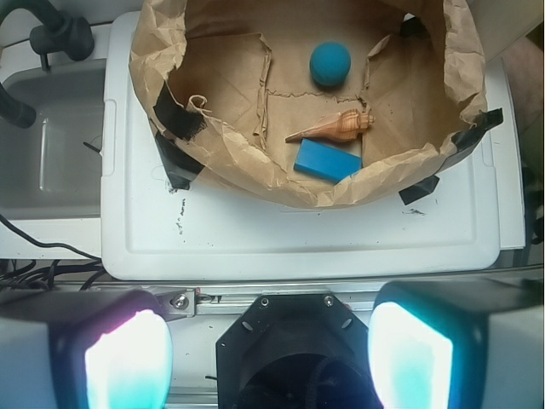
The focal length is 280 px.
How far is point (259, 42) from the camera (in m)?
0.28
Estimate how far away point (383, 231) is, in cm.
28.1
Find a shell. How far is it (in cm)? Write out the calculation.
Pixel: (339, 127)
Opposite edges: (285, 140), (373, 120)
Span in pixels = √((373 − 285)² + (140 − 120)²) = 90 px
Actual span ≈ 8.7 cm
Distance from the camera = focal length × actual span ÷ span in pixels = 280 × 8.7 ÷ 90 = 27.1 cm
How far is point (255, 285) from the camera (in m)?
0.28
